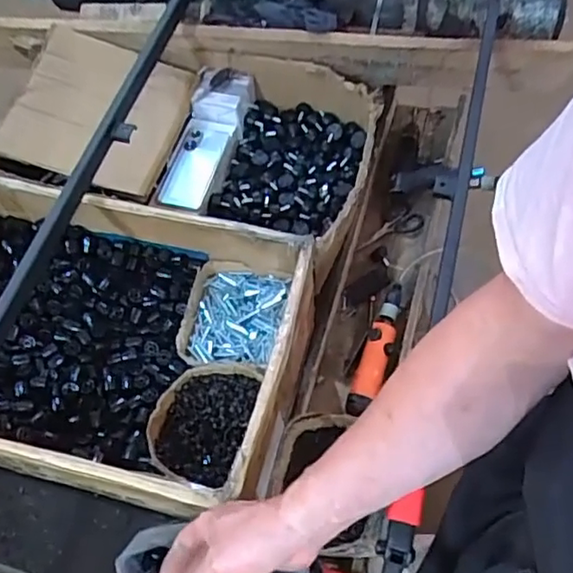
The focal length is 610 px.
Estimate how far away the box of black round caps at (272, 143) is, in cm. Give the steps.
Edges: (183, 130), (348, 195)
Real span parallel to the image plane ≈ 27.3 cm
Span in the image = √((348 - 183)² + (195 - 130)²) = 177 px
Distance from the camera = focal length · real span / span in the image = 610 · 27.3 / 177 = 94.1 cm
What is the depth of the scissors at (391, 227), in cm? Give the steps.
Edges: (358, 251), (418, 212)
Real span parallel to the image plane ≈ 11.9 cm
Span in the image = √((418 - 358)² + (251 - 212)²) = 72 px
Distance from the camera = focal length · real span / span in the image = 610 · 11.9 / 72 = 100.8 cm
